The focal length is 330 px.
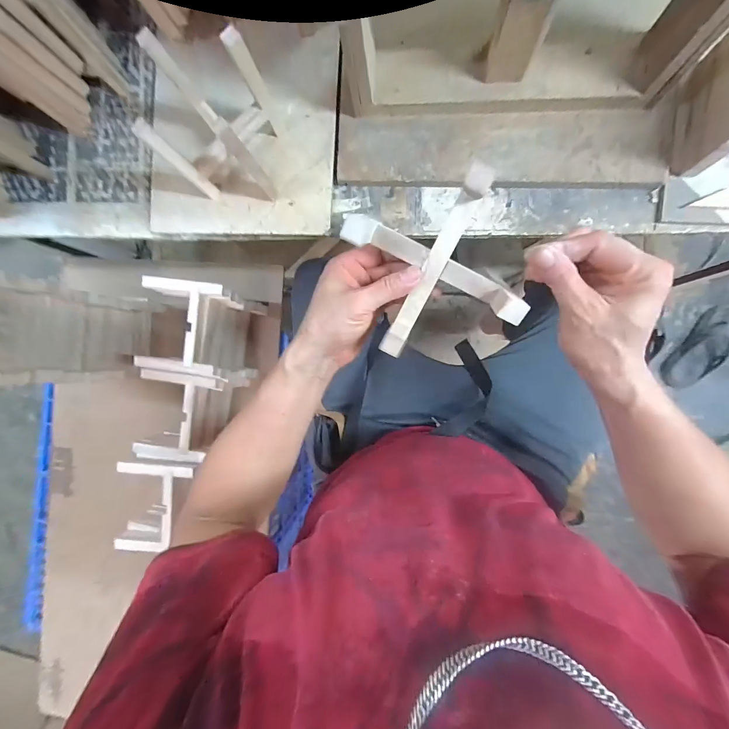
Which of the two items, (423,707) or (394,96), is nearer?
(423,707)

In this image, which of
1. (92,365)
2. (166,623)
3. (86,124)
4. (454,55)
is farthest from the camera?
(92,365)

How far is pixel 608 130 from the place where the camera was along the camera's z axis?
0.45 meters

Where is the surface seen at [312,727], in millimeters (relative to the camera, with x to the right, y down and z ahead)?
(-22, 150, 138)

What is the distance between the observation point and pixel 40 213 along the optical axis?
0.57 meters

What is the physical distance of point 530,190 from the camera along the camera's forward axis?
48.7cm

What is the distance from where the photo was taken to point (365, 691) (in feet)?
0.47

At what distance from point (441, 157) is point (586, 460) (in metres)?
0.50

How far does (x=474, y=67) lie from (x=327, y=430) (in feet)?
1.80

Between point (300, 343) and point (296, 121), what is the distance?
0.41 meters

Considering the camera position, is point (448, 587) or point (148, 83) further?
point (148, 83)

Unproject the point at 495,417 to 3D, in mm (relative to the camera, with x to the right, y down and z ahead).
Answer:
(202, 82, 518)

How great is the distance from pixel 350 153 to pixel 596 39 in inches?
13.62

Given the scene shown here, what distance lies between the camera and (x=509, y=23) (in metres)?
0.38

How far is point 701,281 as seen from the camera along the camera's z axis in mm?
998

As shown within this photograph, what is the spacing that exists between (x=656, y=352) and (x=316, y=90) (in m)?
1.16

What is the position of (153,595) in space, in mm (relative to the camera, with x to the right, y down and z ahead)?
(-153, 168, 244)

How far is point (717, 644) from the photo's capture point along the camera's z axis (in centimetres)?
19.3

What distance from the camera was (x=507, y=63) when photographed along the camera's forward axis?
42.0cm

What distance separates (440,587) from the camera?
190 mm

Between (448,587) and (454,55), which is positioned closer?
(448,587)

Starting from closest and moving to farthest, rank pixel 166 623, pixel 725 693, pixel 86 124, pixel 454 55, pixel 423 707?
pixel 423 707 < pixel 725 693 < pixel 166 623 < pixel 454 55 < pixel 86 124

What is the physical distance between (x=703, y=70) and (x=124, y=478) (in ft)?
4.19
